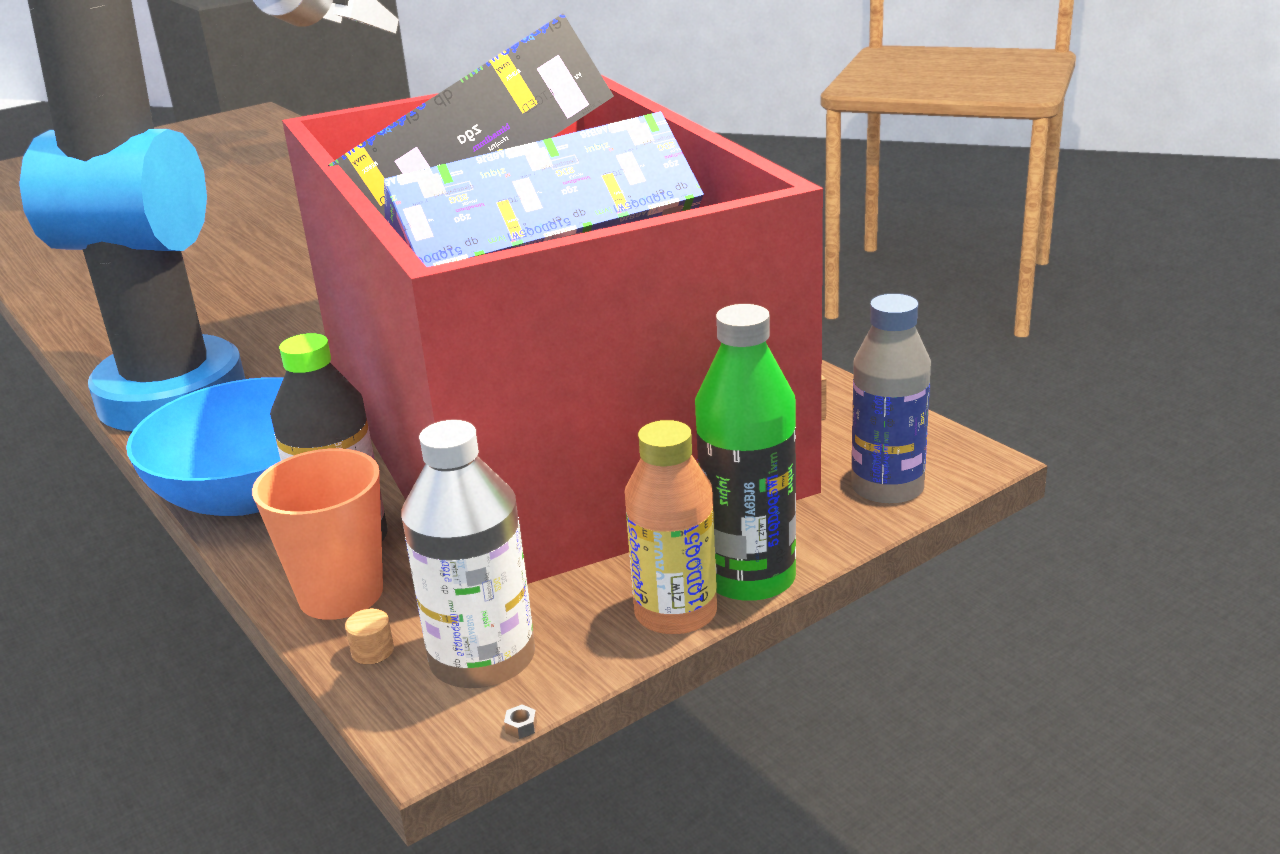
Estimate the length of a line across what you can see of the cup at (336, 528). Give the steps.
Actual size ~ 6.6 cm
Opposite edges: (278, 554), (380, 510)
Size in the image = sqrt((380 - 278)**2 + (554 - 510)**2) = 111 px
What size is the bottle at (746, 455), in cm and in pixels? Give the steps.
Actual size ~ 18.5 cm
Opposite edges: (741, 304), (751, 600)
Size in the image = sqrt((751 - 741)**2 + (600 - 304)**2) = 296 px
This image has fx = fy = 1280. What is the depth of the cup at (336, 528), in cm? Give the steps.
Distance = focal length * actual size / size in the image = 1280 * 6.6 / 111 = 76.1 cm
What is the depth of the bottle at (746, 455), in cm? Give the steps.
Distance = focal length * actual size / size in the image = 1280 * 18.5 / 296 = 80.0 cm
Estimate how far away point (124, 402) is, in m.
1.016
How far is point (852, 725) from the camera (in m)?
1.592
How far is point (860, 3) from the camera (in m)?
3.513
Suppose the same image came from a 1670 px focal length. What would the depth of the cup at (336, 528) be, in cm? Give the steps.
Distance = focal length * actual size / size in the image = 1670 * 6.6 / 111 = 99.3 cm
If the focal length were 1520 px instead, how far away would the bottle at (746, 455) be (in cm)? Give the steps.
Distance = focal length * actual size / size in the image = 1520 * 18.5 / 296 = 95.0 cm
